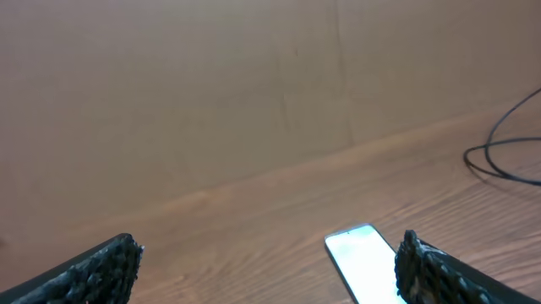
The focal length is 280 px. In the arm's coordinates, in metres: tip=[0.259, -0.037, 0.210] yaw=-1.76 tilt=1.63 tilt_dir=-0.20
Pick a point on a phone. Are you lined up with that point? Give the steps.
Phone: at (361, 252)
Where the gripper would land, going straight down: below the image
Gap right in the image ≈ 0.077 m
Gap up in the image ≈ 0.207 m
Image right, in the arm's axes = (cos(yaw), sin(yaw)) = (cos(-1.76), sin(-1.76)) = (-0.188, -0.982)
Image up, in the arm's axes = (-sin(yaw), cos(yaw)) = (0.982, -0.188)
Move = gap right * image right + gap up * image up = 0.077 * (-0.188, -0.982) + 0.207 * (0.982, -0.188) = (0.189, -0.115) m
Goal = tip + move = (0.259, -0.037) + (0.189, -0.115) = (0.448, -0.152) m
Length of the move = sqrt(0.189^2 + (-0.115)^2) = 0.221 m
Lined up (within 0.02 m)? 0.221 >= 0.02, so no
